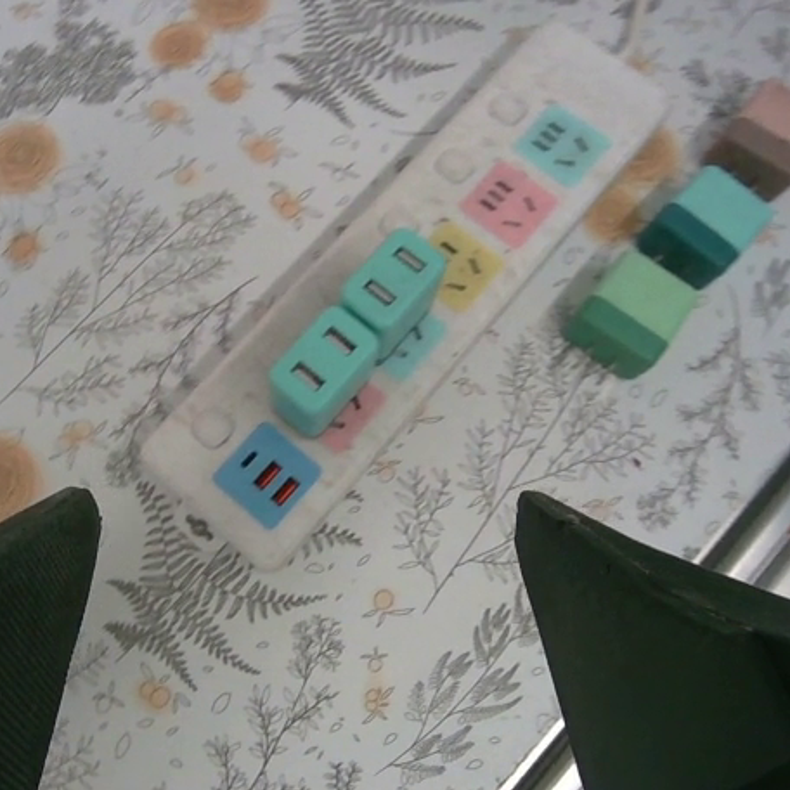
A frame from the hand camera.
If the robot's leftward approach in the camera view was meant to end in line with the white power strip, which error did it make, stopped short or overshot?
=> Overshot
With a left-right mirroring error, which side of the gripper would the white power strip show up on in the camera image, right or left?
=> Left
